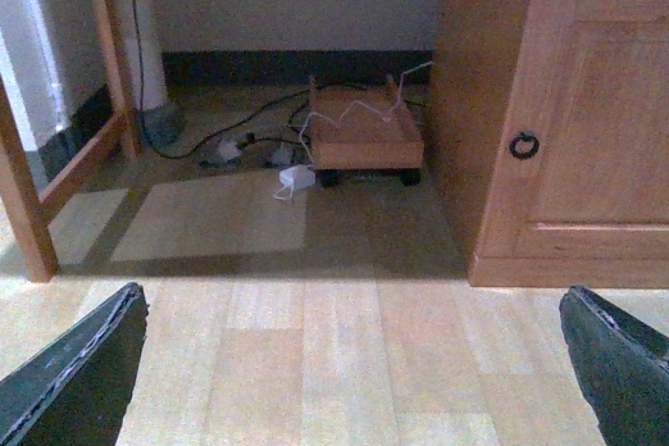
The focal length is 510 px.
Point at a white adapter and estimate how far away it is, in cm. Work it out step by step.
Pixel: (297, 177)
Opposite edges: (282, 183), (313, 171)
Size in pixels = sqrt((313 - 282)^2 + (183 - 171)^2) = 33 px
Actual size: about 8.0 cm
Distance = focal length * actual size / size in pixels = 510 * 8.0 / 33 = 123.6 cm
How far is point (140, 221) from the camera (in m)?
1.073
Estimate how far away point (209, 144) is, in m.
1.374
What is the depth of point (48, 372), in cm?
7.4
